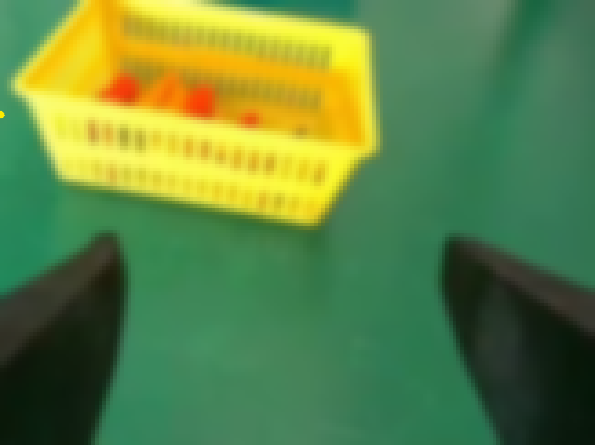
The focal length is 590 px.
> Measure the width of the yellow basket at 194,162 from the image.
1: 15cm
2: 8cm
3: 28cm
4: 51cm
1
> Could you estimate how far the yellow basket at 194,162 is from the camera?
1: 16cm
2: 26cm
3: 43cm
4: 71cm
2
